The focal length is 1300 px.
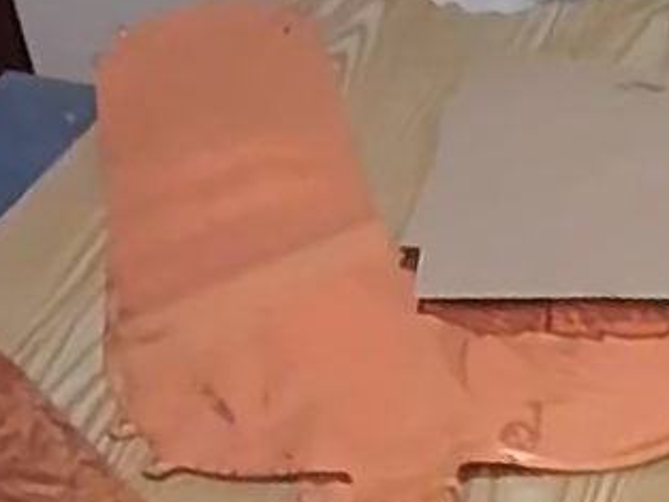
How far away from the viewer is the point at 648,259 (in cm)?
60.1

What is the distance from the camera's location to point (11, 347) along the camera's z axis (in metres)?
0.60

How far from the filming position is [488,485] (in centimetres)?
50.4

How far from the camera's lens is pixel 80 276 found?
648 millimetres

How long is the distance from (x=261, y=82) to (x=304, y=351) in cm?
24.3

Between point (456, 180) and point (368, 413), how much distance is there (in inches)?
6.65

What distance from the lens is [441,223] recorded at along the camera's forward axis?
2.084 ft

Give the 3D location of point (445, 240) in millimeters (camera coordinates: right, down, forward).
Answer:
(54, -5, 625)

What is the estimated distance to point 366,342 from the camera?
0.57 metres

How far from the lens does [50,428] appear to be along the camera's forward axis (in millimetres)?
558

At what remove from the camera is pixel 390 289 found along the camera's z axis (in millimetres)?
606

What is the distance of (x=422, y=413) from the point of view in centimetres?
53.3

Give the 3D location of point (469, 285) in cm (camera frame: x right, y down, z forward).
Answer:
(6.4, 1.6, 60.6)

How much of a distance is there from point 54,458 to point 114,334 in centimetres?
8.1

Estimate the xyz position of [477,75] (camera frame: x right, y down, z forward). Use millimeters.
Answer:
(84, -102, 751)

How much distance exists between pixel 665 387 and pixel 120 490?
0.746 ft
